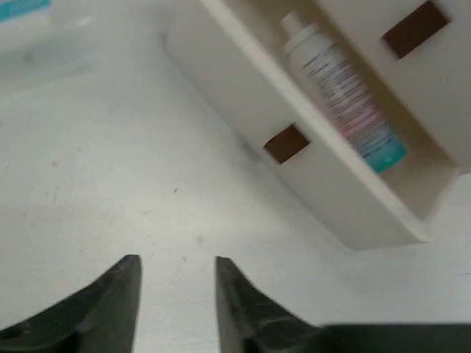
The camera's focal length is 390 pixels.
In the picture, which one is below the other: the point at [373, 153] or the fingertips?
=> The fingertips appear below the point at [373, 153] in the picture.
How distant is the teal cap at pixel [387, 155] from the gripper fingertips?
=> I'd put it at 0.255 meters.
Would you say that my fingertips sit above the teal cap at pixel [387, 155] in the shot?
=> No.
